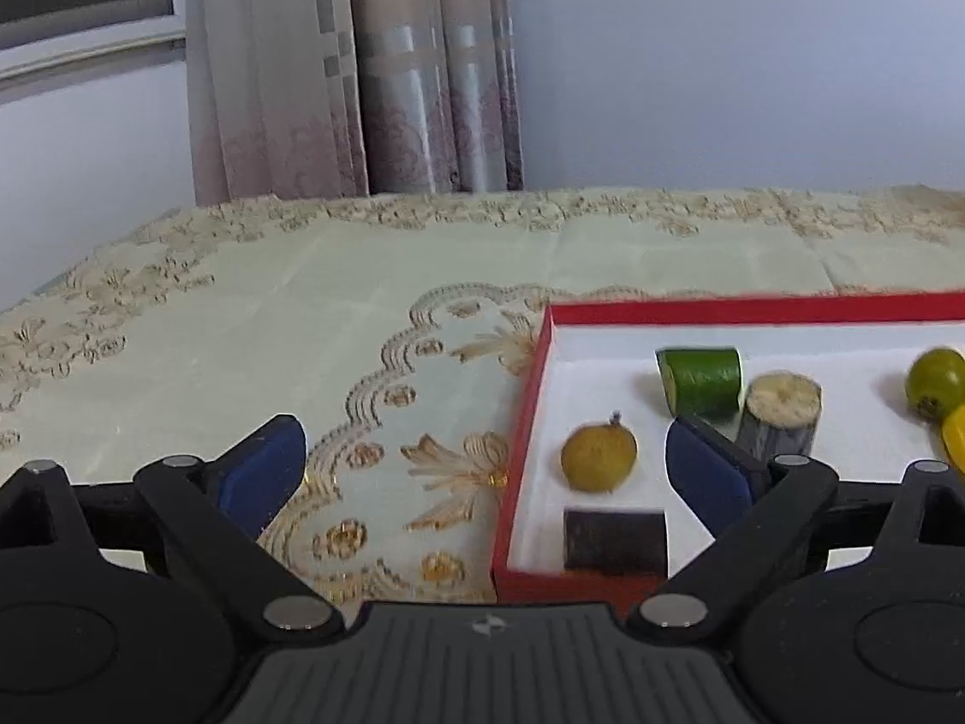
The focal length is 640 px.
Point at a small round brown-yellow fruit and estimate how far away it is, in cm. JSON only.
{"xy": [599, 451], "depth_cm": 24.2}
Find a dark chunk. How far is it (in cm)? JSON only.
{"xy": [604, 541], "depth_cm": 18.5}
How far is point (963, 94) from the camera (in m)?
0.92
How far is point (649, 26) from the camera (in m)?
1.17
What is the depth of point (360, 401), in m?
0.33
